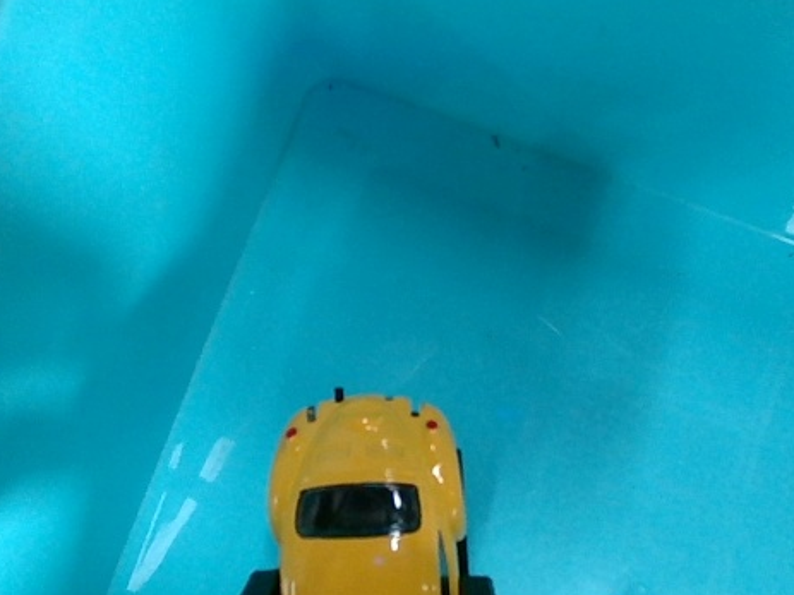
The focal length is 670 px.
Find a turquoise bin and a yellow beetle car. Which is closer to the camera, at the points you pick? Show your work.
Turquoise bin: at (626, 213), depth ≈ 19.1 cm
Yellow beetle car: at (367, 487), depth ≈ 14.4 cm
Compare the depths: 14.4 < 19.1
Closer to the camera: yellow beetle car
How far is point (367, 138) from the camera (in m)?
0.20
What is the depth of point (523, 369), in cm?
19.6
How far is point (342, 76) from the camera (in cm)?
20.2
